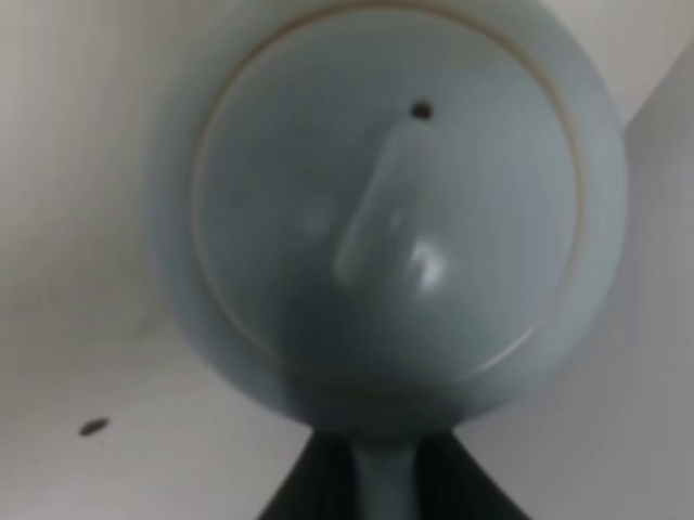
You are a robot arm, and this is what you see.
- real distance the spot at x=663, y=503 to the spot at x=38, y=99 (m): 0.332
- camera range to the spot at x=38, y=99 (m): 0.150
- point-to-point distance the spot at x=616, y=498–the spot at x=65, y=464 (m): 0.265
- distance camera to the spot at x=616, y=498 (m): 0.340
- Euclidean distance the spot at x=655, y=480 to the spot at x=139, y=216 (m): 0.287
